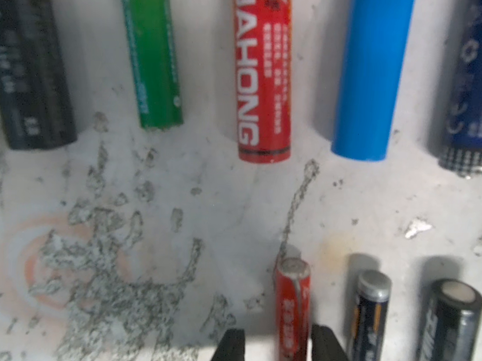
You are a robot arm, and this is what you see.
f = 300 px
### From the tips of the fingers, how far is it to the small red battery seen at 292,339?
0.8cm

